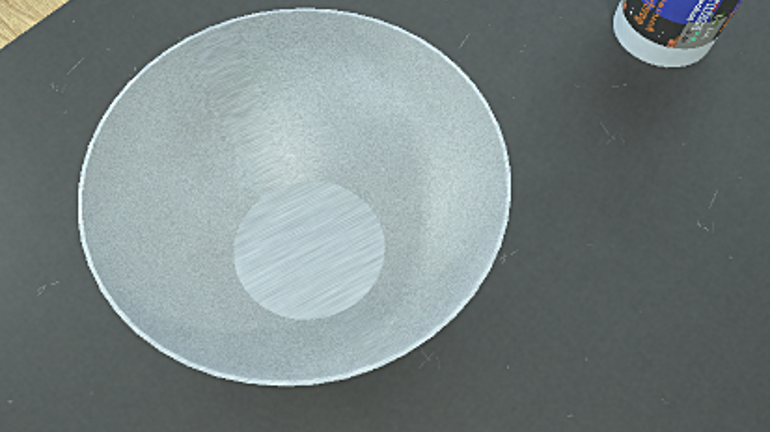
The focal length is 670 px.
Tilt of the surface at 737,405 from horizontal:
0°
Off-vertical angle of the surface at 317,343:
39°
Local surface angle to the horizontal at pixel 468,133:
68°
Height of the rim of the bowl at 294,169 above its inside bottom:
70 mm
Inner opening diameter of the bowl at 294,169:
156 mm
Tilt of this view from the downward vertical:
27°
